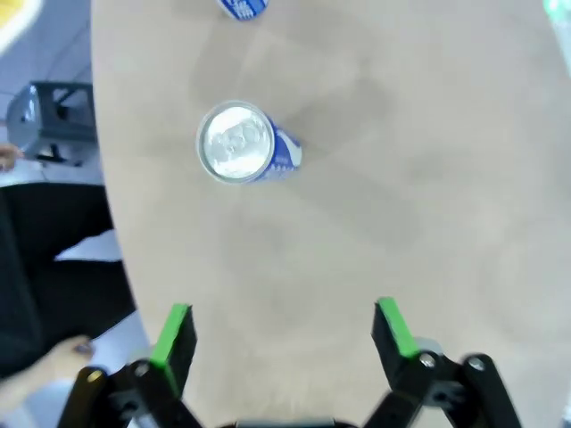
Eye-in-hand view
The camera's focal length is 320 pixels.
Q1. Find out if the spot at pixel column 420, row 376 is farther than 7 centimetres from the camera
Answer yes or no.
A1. Yes

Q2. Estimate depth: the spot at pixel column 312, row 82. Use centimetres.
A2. Somewhere near 30.9 centimetres.

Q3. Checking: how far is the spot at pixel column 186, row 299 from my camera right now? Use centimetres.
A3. Depth: 36.9 centimetres.

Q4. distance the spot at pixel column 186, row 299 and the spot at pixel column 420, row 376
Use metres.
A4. 0.329 metres or so.

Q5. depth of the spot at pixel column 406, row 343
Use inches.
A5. Looks like 4.0 inches.

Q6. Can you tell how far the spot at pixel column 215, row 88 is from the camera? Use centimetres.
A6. 32.8 centimetres.

